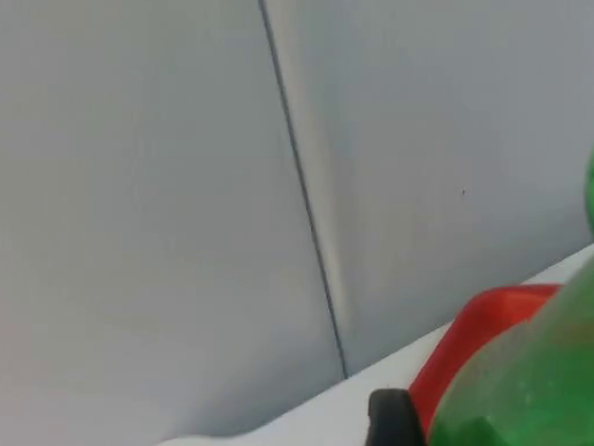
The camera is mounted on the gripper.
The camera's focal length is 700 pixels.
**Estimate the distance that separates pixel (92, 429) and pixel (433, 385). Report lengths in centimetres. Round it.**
21 centimetres

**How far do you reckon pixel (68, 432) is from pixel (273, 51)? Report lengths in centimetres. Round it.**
25 centimetres

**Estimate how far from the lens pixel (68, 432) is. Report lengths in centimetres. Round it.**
42 centimetres

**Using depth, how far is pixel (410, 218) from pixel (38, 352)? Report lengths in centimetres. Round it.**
24 centimetres

